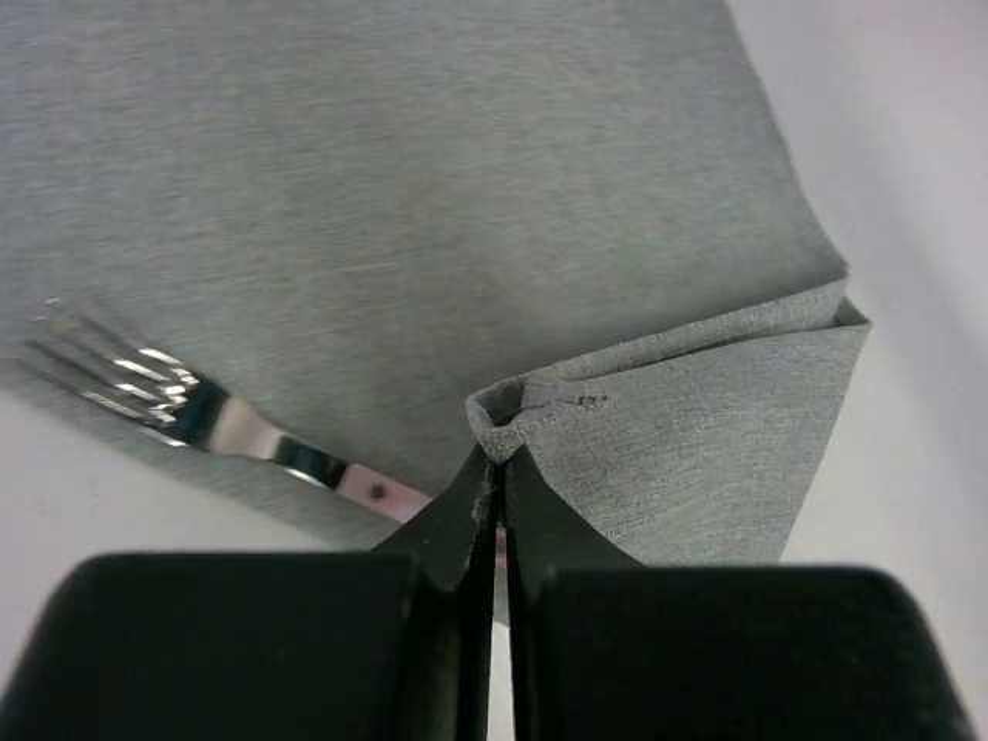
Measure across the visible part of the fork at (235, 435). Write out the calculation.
Physical span ≈ 12.9 cm
Opposite edges: (35, 328), (392, 519)
Span in the image = √((392 - 35)² + (519 - 328)²) = 405 px
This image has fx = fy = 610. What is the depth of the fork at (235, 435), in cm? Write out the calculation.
Distance = focal length × physical span / span in the image = 610 × 12.9 / 405 = 19.4 cm
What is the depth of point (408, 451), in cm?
21.2
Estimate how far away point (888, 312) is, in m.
0.300
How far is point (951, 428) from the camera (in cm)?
29.7
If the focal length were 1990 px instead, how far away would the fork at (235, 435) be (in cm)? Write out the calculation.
Distance = focal length × physical span / span in the image = 1990 × 12.9 / 405 = 63.4 cm
